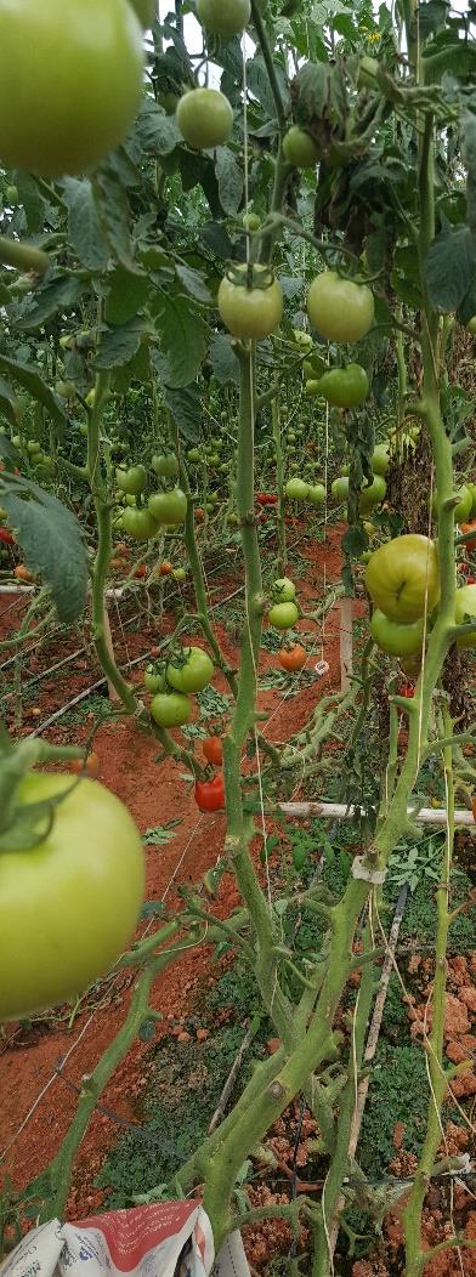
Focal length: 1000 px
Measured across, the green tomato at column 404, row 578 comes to 6 centimetres.
